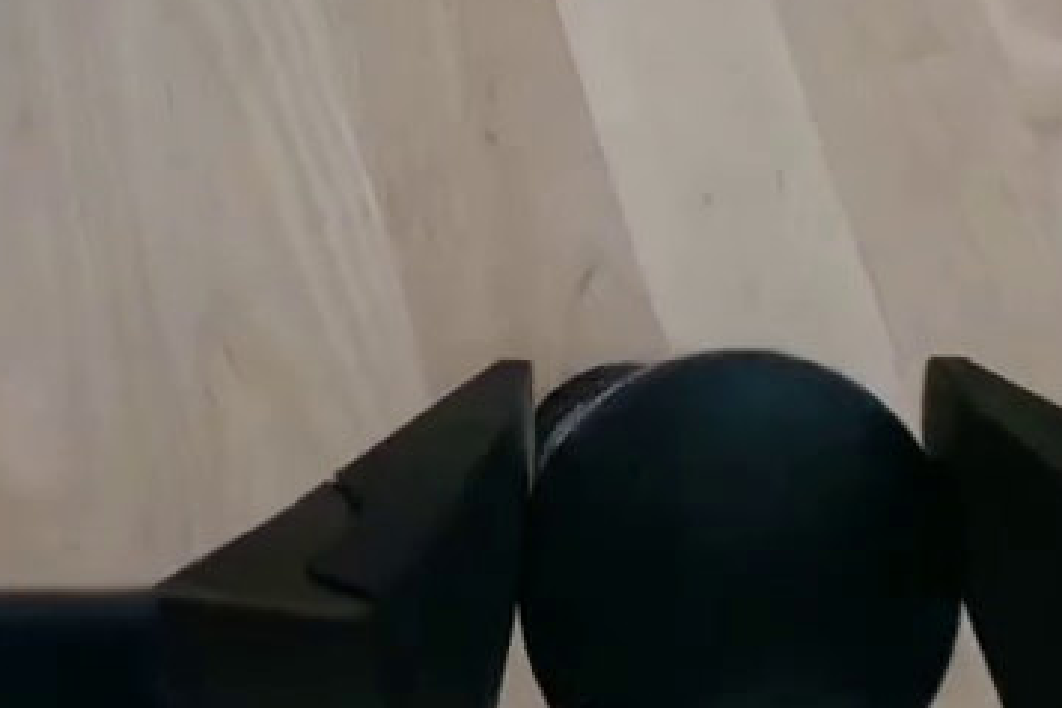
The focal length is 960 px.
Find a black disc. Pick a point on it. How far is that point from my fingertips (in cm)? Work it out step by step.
Where the fingertips would meet: pixel (726, 397), depth ~ 10.9 cm
Black disc: pixel (736, 554), depth ~ 9.0 cm
Ahead = object depth - fingertip depth = 9.0 - 10.9 = -1.9 cm
Right of the fingertips ~ -0.1 cm
Down from the fingertips ~ 1.2 cm
Total distance = sqrt(ahead**2 + right**2 + down**2) = sqrt((-1.9)**2 + (-0.1)**2 + 1.2**2) = 2.2 cm
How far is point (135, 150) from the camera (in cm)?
19.2
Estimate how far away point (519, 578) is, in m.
0.09
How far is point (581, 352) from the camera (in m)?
0.20
